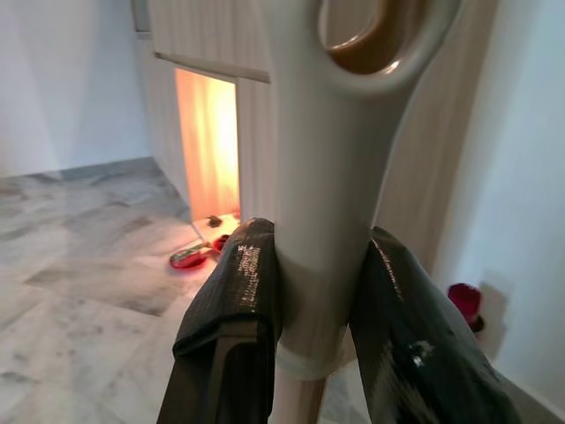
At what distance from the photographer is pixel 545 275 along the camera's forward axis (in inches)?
32.48

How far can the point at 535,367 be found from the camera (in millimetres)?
885

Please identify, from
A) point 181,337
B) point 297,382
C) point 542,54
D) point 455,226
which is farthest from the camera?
point 455,226

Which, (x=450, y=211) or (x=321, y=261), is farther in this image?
(x=450, y=211)

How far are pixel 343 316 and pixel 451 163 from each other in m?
0.964

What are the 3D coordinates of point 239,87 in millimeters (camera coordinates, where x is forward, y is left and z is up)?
(951, 123, 332)

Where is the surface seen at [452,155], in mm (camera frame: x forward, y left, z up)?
(923, -430, 149)

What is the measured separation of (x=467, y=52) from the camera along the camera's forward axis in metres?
0.824

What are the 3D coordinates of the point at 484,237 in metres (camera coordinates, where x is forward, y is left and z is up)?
(0.932, -0.517, -0.063)

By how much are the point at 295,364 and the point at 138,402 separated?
1056 mm

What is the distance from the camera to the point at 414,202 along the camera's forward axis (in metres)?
0.921

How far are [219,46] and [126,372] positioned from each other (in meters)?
0.983

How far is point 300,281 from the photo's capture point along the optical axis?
0.263 feet

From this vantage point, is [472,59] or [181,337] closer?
[181,337]

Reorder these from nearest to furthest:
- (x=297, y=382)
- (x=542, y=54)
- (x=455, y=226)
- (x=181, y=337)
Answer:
(x=181, y=337) → (x=297, y=382) → (x=542, y=54) → (x=455, y=226)

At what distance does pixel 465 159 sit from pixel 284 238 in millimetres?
989

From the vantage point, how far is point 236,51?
3.067 ft

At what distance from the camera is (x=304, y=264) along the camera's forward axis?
7.8 centimetres

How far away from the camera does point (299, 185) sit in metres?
0.064

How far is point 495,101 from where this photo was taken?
0.852 metres

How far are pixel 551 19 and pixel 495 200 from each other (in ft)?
1.313

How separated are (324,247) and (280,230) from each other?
1.1 centimetres
